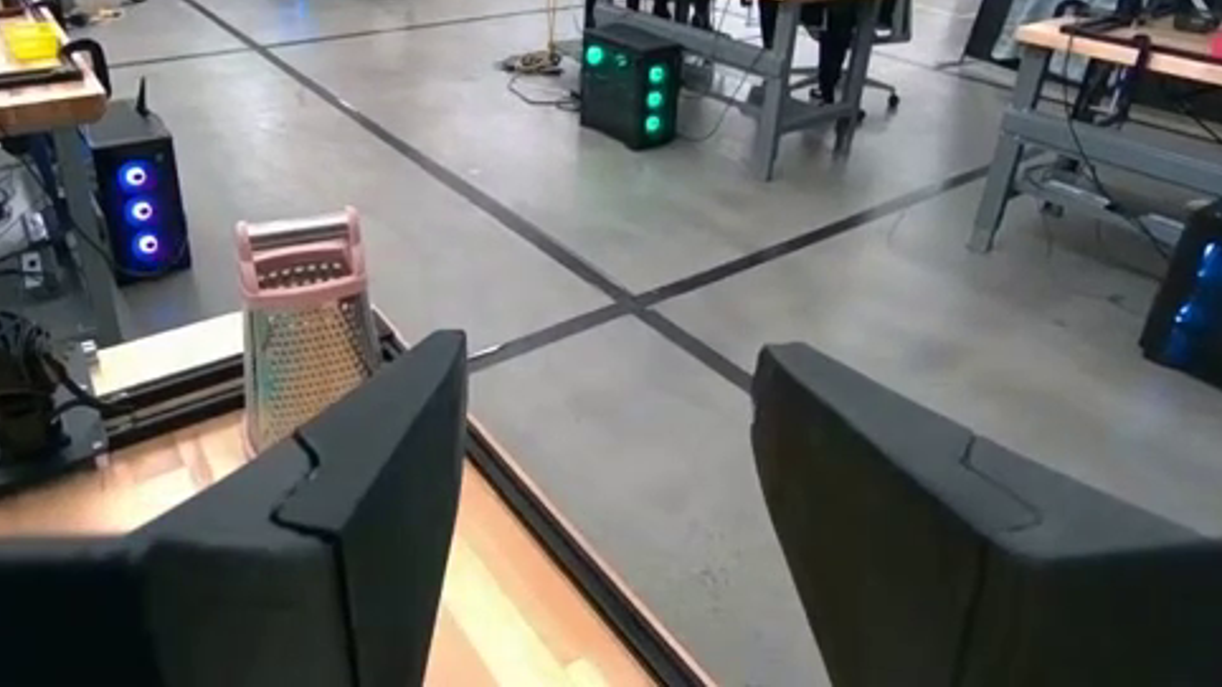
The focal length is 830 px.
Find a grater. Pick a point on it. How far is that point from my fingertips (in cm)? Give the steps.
Where the fingertips would meet: pixel (617, 365), depth: about 10.9 cm
Grater: pixel (302, 277), depth: about 74.9 cm
Forward = object depth - fingertip depth = 74.9 - 10.9 = 64.0 cm
Right of the fingertips: about -22.3 cm
Down from the fingertips: about 2.9 cm
Straight-line distance = sqrt(forward^2 + right^2 + down^2) = sqrt(64.0^2 + (-22.3)^2 + 2.9^2) = 67.8 cm
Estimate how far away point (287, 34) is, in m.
5.361
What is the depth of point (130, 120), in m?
2.632
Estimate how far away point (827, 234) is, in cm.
315.8
